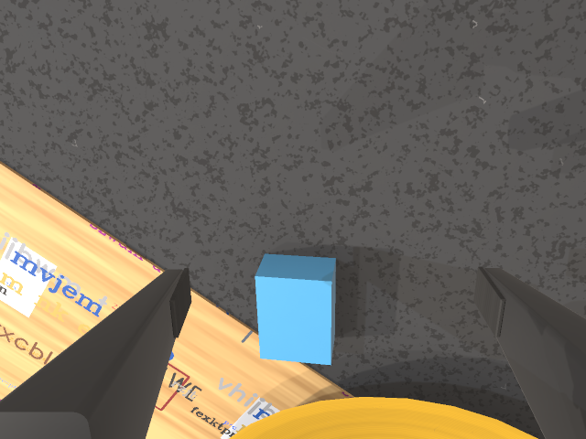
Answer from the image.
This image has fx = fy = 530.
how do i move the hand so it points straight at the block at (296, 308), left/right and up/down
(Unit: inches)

0.5 inches left and 1.6 inches down

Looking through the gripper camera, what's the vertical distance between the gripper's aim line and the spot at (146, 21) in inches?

3.1 inches up

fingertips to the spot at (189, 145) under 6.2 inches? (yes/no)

yes

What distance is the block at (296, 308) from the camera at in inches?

roughly 9.2 inches

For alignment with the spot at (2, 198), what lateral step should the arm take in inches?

6.1 inches left

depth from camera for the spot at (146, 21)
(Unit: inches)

roughly 8.3 inches

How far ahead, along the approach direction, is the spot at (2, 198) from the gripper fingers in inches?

roughly 3.6 inches

